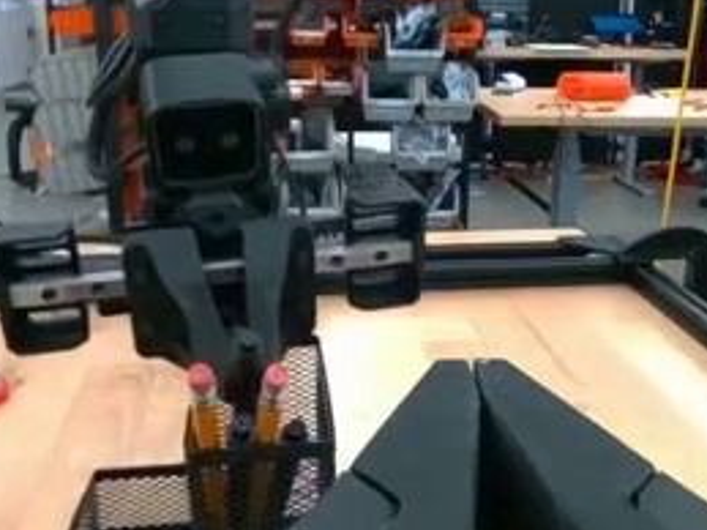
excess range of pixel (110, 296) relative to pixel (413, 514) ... 31.3cm
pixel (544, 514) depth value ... 7.0cm
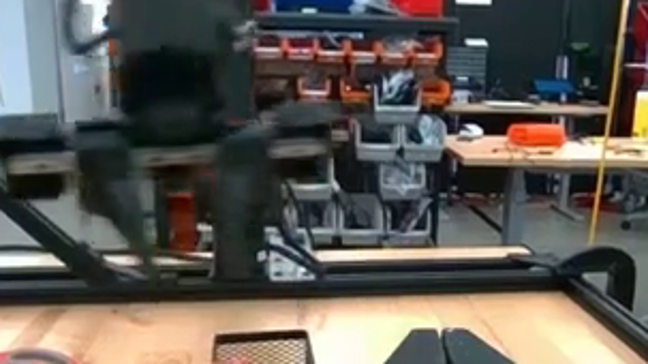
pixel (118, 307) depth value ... 70.3cm
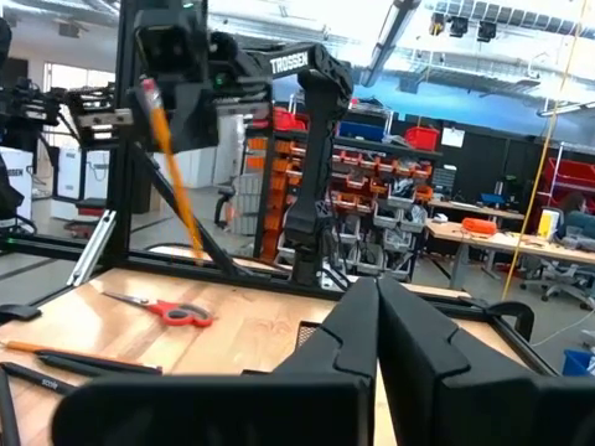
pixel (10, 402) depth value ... 38.3cm
